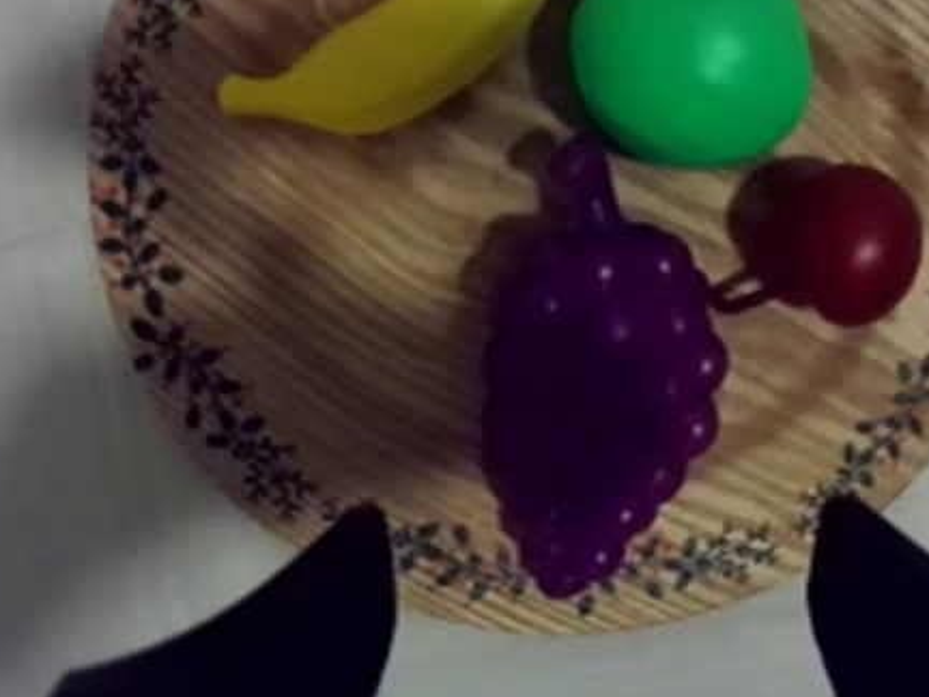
From the lens, the banana @ (403,46) is about 0.21m away.
From the lens, the grapes @ (601,388) is about 0.22m away.
The width across the grapes @ (601,388) works out to 0.07m.
Lengthwise, the grapes @ (601,388) comes in at around 0.13m.
